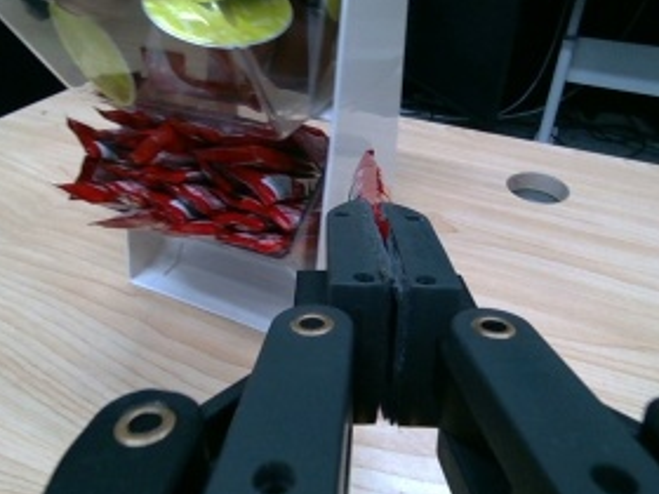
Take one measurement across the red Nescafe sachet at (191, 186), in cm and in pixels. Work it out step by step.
Physical size ≈ 5.1 cm
Endpoints: (186, 234), (198, 122)
Size in pixels = √((198 − 186)² + (234 − 122)²) = 113 px
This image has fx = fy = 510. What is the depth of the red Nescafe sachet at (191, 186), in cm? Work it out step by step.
Depth = focal length × physical size / size in pixels = 510 × 5.1 / 113 = 23.0 cm
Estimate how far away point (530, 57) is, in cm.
177.8
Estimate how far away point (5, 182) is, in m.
0.447
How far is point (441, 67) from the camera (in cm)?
167.0
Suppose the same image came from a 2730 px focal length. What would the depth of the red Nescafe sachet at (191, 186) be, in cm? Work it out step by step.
Depth = focal length × physical size / size in pixels = 2730 × 5.1 / 113 = 123.2 cm
